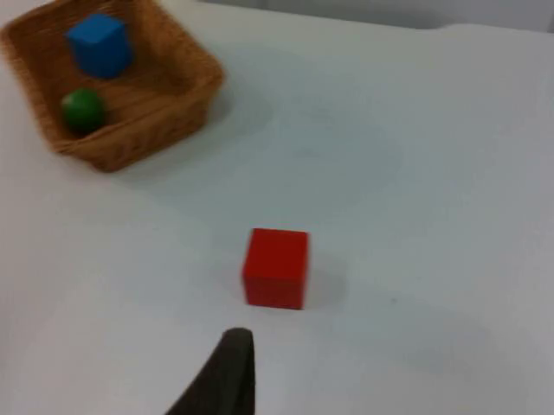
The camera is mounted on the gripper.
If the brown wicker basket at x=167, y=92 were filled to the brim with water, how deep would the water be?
5.4 centimeters
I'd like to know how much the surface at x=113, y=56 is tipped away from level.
87 deg
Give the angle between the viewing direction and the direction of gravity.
42 deg
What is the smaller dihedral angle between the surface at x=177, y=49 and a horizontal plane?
72 deg
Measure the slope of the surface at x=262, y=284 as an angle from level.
88 deg
